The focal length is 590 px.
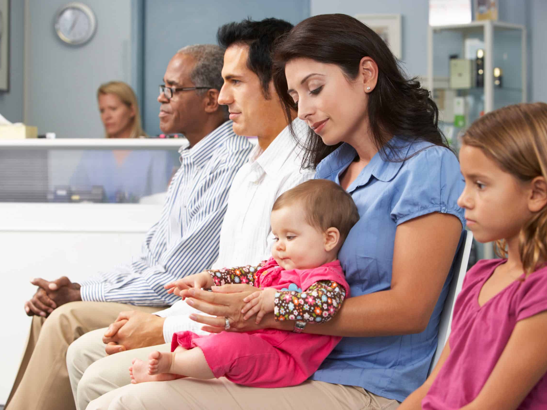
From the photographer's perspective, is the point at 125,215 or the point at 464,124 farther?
the point at 464,124

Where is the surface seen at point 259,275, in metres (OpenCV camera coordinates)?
(-0.03, 0.15, 1.29)

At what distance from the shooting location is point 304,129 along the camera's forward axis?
1.53 meters

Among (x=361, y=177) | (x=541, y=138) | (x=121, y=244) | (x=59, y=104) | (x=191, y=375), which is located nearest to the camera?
(x=541, y=138)

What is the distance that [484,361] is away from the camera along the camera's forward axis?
2.62 feet

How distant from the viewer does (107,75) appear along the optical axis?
520 cm

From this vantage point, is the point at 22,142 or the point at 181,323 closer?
the point at 181,323

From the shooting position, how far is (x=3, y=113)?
4.96m

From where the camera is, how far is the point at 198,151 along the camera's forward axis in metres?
1.98

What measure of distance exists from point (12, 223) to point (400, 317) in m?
1.91

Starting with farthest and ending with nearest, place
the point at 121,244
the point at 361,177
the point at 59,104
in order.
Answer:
the point at 59,104 > the point at 121,244 > the point at 361,177

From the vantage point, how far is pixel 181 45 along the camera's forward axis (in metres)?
5.15

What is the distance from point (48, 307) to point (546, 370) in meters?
1.58

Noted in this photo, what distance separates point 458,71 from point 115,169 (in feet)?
10.6

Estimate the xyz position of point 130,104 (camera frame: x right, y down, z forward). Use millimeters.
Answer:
(-1040, -731, 4284)

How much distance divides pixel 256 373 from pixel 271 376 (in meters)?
0.03

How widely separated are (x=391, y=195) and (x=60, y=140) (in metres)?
1.72

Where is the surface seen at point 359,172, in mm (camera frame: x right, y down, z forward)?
(193, -74, 1313)

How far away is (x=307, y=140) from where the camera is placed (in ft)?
4.89

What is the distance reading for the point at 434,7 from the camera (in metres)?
4.72

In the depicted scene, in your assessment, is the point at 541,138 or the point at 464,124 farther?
the point at 464,124

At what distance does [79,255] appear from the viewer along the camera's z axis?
2.38m

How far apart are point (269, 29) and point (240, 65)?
134 mm
